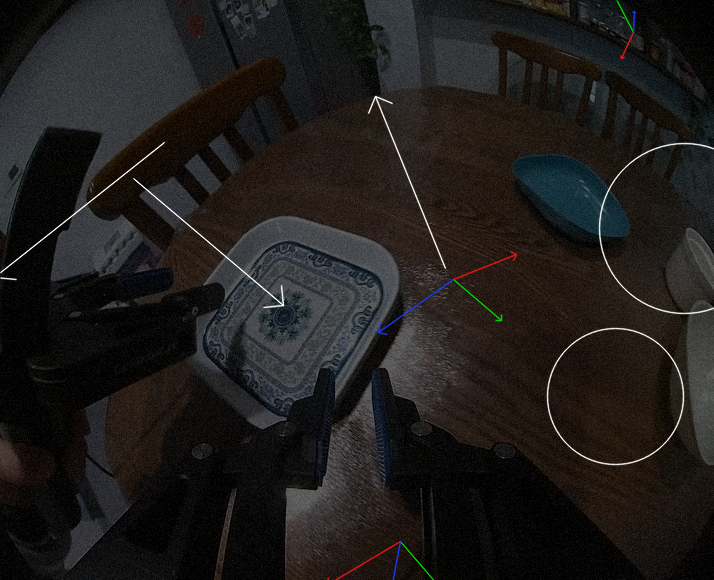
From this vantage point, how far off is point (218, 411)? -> roughly 17.9 centimeters
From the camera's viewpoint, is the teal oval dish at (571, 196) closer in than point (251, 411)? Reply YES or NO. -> NO
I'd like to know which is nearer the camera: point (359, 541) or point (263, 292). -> point (359, 541)
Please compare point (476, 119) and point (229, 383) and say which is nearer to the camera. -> point (229, 383)
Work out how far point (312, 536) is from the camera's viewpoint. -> roughly 12.8 centimeters
